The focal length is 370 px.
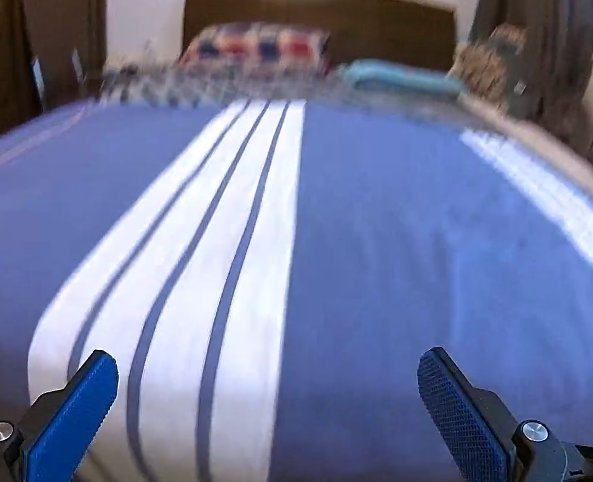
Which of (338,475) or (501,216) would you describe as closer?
(338,475)

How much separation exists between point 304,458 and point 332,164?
1.525 ft

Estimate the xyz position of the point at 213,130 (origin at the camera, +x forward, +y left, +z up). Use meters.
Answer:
(0.735, 0.169, 0.230)

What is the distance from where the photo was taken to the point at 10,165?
1.759 feet

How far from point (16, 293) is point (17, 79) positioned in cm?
160.9

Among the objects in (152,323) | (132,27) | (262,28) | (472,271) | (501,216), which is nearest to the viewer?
(152,323)

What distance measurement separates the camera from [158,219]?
407 millimetres

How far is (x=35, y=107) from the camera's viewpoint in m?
1.348

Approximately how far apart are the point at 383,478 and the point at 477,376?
4.05 inches

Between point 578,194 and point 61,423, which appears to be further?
point 578,194

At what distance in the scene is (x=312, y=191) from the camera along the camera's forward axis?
495 millimetres

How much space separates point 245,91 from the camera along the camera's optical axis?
47.22 inches

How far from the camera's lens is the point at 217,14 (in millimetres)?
1717

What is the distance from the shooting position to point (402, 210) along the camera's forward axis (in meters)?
0.468

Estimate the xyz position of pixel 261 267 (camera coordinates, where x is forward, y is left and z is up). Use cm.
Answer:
(33.7, 3.1, -2.4)

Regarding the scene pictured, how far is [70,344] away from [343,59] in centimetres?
192.4

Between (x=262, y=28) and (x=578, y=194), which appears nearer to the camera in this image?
(x=578, y=194)

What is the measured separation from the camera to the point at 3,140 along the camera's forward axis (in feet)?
2.114

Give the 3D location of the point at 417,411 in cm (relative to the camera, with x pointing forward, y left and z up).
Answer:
(23.1, -8.6, -11.7)

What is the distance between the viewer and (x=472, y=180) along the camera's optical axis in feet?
2.074

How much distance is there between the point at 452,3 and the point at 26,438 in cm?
229.6

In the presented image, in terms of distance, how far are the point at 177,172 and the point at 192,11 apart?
1692 millimetres

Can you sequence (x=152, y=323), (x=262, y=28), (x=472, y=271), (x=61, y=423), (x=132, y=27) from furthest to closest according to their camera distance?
(x=132, y=27) → (x=262, y=28) → (x=472, y=271) → (x=152, y=323) → (x=61, y=423)
